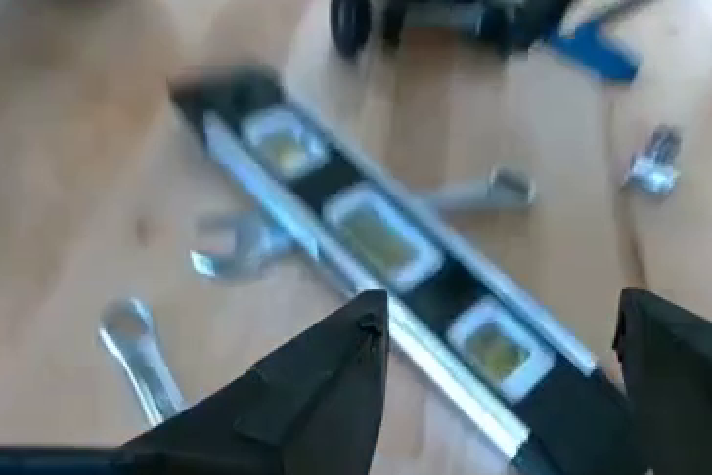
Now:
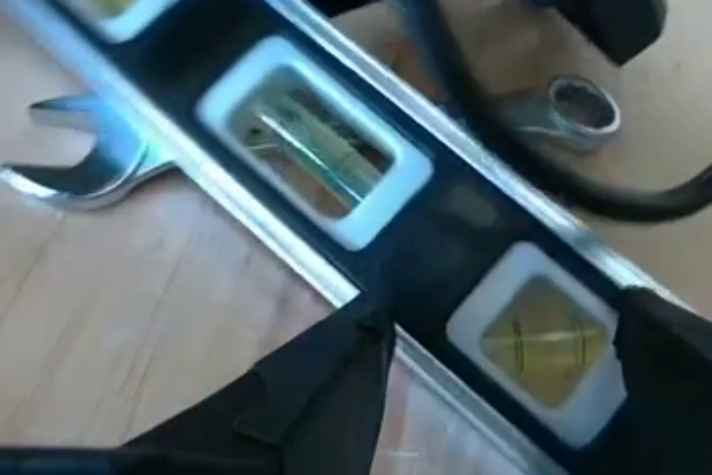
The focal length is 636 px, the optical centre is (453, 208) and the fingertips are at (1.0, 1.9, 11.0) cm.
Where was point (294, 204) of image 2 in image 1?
[369, 271]
